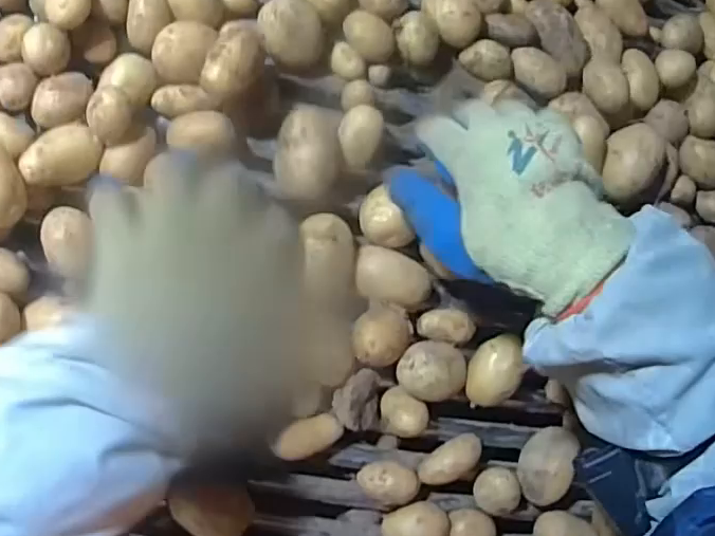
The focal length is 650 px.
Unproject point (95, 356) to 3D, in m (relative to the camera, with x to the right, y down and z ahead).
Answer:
(-0.129, 0.047, 0.307)

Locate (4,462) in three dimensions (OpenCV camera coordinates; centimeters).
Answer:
(-15.2, 9.5, 25.6)

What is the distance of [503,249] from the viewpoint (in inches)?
13.99

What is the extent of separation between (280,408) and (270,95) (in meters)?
0.224

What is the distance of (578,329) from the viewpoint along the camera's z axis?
0.323 metres

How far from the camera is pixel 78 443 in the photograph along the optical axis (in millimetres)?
269

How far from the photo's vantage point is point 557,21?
1.671 feet

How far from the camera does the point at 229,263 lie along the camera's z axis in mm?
408

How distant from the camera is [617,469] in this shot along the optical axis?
0.356m

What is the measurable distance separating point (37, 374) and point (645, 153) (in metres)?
0.475

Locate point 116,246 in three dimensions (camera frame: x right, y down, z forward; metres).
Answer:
(-0.146, -0.012, 0.376)

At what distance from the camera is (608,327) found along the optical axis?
314mm

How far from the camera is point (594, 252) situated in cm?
33.5

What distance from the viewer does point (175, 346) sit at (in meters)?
0.402
